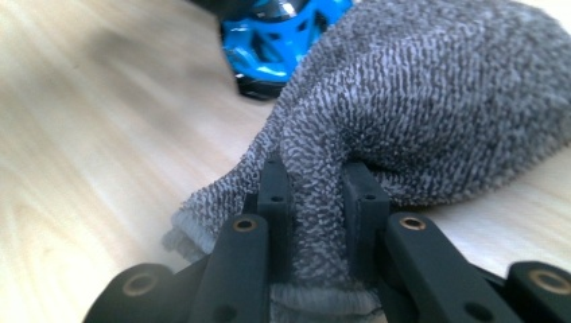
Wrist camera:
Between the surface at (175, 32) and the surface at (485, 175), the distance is 19 centimetres.
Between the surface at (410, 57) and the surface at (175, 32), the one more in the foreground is the surface at (410, 57).
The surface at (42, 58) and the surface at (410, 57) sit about 26 centimetres from each other.
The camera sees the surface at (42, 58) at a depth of 21 centimetres.
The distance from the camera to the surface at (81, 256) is 14 centimetres.
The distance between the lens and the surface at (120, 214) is 15 centimetres.
